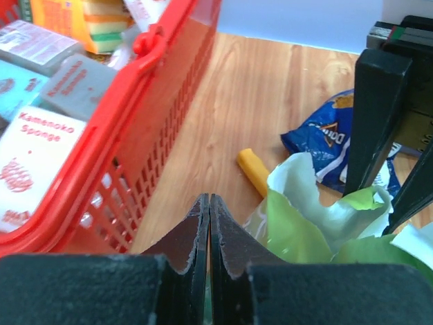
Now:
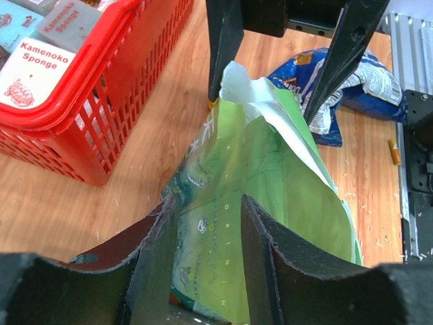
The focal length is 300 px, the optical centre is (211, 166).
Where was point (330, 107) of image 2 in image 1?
[388, 159]
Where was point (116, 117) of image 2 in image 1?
[133, 192]
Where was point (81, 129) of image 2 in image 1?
[90, 225]
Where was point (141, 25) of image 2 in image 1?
[160, 84]
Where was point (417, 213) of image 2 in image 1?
out of view
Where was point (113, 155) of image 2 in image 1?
[130, 233]
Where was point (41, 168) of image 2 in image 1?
hidden
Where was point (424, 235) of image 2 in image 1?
out of view
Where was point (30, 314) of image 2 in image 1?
on the gripper
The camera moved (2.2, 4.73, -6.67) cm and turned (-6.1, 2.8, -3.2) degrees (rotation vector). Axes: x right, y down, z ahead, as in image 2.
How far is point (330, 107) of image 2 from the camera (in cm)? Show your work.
In image 1: (388, 159)
Lens distortion: small
Without the rotation = (388, 159) rotated by (6.1, -2.8, 3.2) degrees = (371, 137)
Disparity in x = 371 - 330 = 41 px
Pixels from centre = 371 - 211 = 160 px
Depth = (focal length × move right - pixels from centre × move ahead) / disparity = (300 × 2.2 - 160 × (-6.67)) / 41 = (660 - (-1067.2)) / 41 = 1727.2 / 41 = 42.1 cm
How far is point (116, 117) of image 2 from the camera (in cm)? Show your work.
In image 1: (133, 192)
Lens distortion: small
Without the rotation = (133, 192) rotated by (6.1, -2.8, 3.2) degrees = (117, 155)
Disparity in y = 155 - 117 = 38 px
Pixels from centre = 155 - 166 = -11 px
Depth = (focal length × move down - pixels from centre × move ahead) / disparity = (300 × 4.73 - (-11) × (-6.67)) / 38 = (1419 - 73.37) / 38 = 1345.63 / 38 = 35.4 cm
